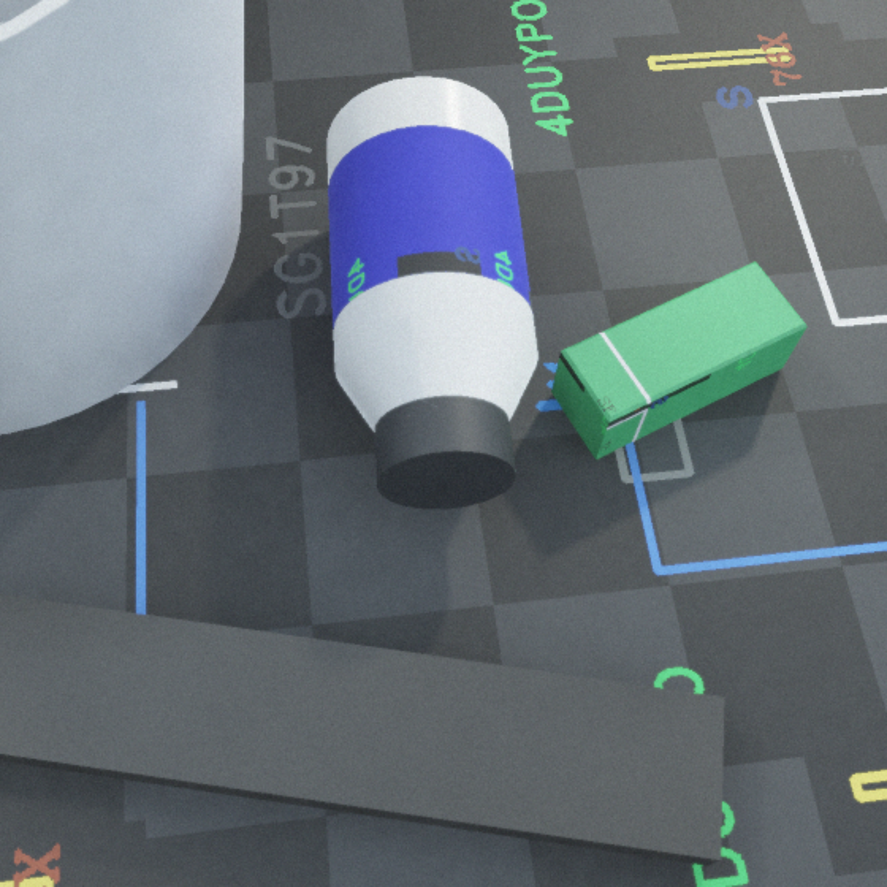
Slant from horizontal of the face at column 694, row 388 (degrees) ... 89 degrees
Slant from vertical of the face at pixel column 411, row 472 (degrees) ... 0 degrees
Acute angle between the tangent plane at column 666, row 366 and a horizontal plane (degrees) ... 0 degrees
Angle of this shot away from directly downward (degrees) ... 27 degrees
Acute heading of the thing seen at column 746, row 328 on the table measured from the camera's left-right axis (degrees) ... 28 degrees
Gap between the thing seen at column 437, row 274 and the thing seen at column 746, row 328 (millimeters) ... 6 millimetres
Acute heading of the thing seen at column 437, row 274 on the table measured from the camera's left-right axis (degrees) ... 86 degrees
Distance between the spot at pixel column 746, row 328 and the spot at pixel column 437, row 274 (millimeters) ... 78 millimetres
